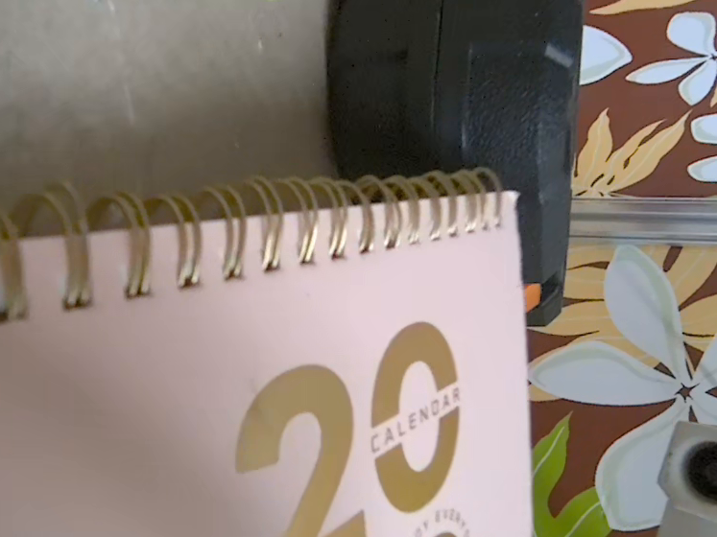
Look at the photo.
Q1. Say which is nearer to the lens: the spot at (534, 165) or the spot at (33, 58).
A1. the spot at (33, 58)

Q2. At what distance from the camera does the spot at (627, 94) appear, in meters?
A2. 0.520 m

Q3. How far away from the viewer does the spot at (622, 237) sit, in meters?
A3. 0.668 m

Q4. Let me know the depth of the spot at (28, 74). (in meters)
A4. 0.086 m

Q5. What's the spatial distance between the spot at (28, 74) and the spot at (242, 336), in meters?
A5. 0.043 m

